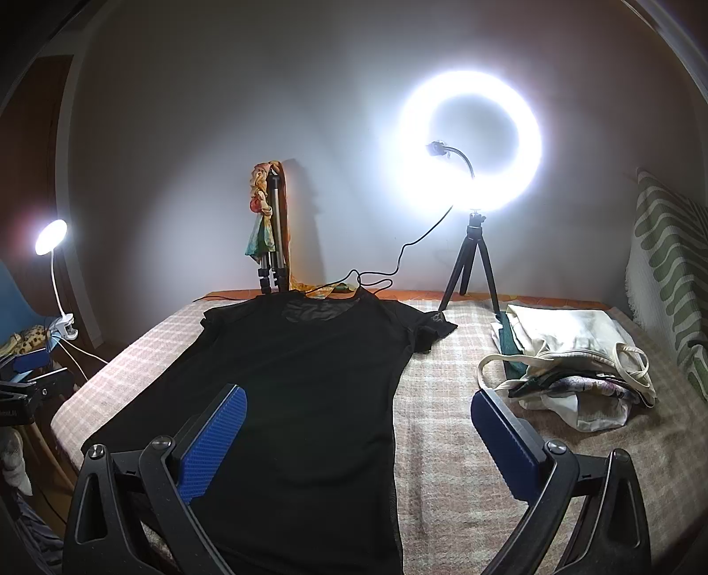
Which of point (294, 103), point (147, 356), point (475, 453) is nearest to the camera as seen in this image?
point (475, 453)

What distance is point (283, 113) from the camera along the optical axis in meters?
0.50

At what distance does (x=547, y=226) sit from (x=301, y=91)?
2.161 feet

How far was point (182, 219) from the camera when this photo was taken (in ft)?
2.14

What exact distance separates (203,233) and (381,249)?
50.1 centimetres

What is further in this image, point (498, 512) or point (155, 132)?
point (155, 132)

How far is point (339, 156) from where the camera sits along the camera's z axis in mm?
543

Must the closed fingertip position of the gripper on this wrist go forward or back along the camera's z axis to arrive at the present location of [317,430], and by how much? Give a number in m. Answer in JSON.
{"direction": "forward", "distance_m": 0.118}

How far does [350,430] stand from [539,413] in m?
0.22

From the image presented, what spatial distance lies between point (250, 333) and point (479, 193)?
53.1cm

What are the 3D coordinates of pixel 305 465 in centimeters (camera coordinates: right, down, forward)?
(-4.6, 14.3, 21.1)

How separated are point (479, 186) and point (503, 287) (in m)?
0.25

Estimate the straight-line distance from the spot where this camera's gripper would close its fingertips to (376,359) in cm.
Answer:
21.2

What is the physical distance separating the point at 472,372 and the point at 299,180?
539 mm

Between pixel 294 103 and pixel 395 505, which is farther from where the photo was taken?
pixel 294 103

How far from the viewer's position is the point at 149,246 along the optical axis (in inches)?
27.91

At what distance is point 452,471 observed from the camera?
0.658ft

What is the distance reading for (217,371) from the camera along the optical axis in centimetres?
31.9

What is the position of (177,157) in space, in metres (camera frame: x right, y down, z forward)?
(-0.515, -0.425, 0.568)

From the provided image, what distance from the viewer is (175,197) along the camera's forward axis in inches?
24.49

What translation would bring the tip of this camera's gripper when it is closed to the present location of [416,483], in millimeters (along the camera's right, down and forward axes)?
(50, 116, 65)

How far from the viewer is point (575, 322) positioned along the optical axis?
31.6cm

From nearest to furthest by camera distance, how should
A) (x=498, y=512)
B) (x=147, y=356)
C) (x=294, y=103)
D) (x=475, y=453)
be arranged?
(x=498, y=512) → (x=475, y=453) → (x=147, y=356) → (x=294, y=103)

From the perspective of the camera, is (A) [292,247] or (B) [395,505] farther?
(A) [292,247]

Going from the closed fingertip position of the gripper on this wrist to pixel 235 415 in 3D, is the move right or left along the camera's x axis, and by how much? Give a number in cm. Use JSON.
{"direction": "left", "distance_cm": 4.9}

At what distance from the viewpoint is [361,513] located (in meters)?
0.17

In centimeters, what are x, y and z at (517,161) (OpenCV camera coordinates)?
(34.3, -31.0, 44.8)
